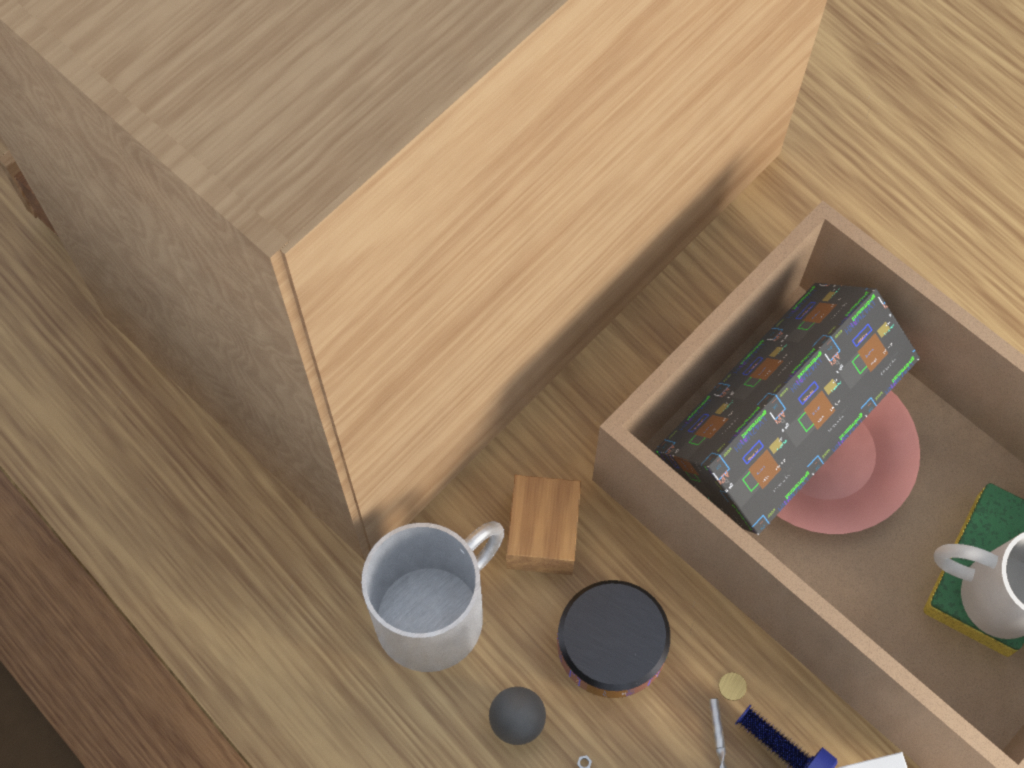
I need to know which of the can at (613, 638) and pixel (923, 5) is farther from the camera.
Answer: Pixel (923, 5) is the more distant one.
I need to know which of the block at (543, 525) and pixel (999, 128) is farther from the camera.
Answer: Pixel (999, 128) is the more distant one.
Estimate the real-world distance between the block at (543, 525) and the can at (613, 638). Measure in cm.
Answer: I'd say 10.1 cm.
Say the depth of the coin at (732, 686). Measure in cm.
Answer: 117.6 cm or so.
